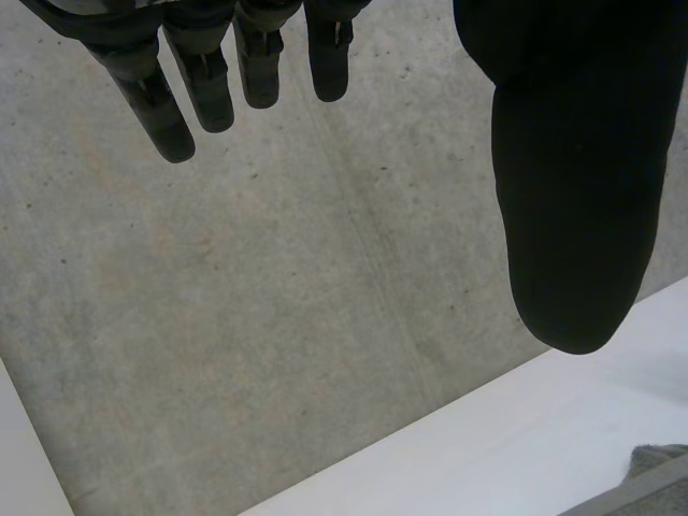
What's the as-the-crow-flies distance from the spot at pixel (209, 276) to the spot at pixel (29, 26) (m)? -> Approx. 0.443 m
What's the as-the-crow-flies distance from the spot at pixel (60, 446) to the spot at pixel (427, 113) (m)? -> Approx. 0.789 m
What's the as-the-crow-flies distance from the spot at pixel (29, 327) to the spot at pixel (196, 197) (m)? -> Approx. 0.305 m
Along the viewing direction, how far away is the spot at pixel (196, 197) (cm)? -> Approx. 66.1 cm
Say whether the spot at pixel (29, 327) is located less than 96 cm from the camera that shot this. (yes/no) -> Yes
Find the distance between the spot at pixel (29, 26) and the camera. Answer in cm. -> Approx. 60.9 cm
